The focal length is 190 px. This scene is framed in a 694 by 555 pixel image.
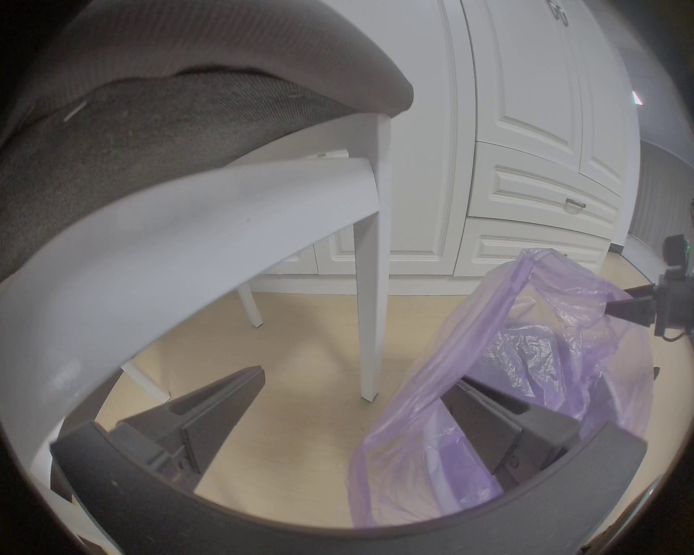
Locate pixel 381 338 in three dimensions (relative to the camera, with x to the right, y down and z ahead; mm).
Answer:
(42, 74, 221)

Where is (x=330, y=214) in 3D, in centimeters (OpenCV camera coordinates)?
(-0.8, -3.2, 9.0)

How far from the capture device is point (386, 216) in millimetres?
145

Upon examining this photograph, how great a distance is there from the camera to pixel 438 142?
32.8 cm

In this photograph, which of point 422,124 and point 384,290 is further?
point 422,124

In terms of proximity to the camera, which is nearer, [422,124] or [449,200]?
[422,124]

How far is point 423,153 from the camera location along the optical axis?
34.7cm

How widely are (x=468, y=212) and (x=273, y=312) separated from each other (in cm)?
61.7

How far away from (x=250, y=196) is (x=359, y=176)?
2.87 inches

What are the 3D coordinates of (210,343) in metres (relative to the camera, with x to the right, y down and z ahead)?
(-0.393, 0.189, 0.452)

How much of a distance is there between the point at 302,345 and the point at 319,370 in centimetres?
8.8

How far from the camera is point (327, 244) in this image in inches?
19.86

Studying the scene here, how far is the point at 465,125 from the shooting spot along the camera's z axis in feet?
0.96

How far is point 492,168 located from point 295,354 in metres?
0.65

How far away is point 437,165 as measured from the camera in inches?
14.06

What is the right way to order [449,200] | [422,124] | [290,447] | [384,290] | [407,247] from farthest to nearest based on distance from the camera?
[407,247] → [449,200] → [422,124] → [290,447] → [384,290]

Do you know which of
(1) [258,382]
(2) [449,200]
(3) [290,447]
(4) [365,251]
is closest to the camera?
(1) [258,382]

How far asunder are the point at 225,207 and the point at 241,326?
1.855 feet

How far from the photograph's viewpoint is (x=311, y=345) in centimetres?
44.8

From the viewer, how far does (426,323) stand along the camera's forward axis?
1.577 feet

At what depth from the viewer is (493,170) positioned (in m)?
0.33

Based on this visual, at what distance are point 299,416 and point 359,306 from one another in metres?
0.28

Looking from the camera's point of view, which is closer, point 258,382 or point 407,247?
point 258,382
